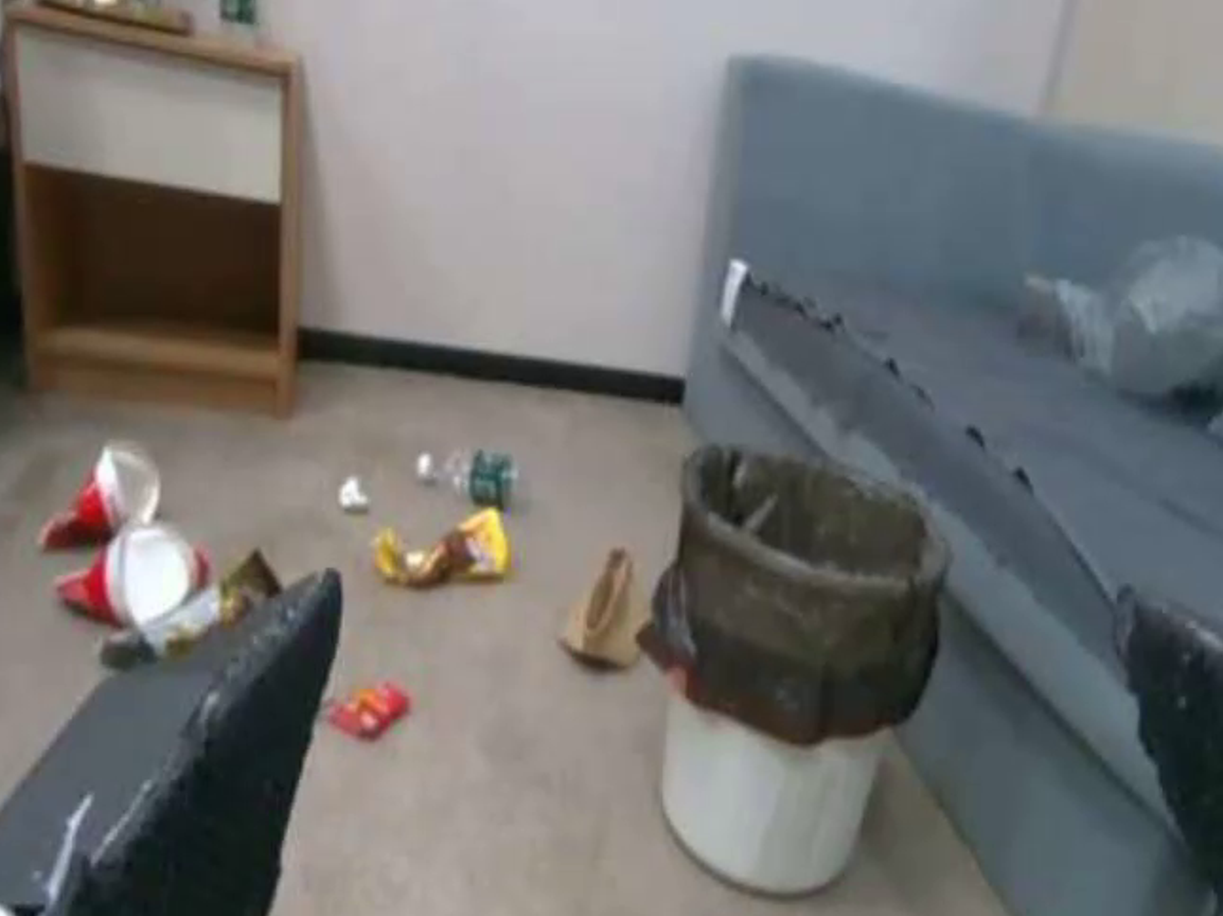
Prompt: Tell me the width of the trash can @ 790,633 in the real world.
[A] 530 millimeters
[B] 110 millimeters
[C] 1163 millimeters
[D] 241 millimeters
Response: D

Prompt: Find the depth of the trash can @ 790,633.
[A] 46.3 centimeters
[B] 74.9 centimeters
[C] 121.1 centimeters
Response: B

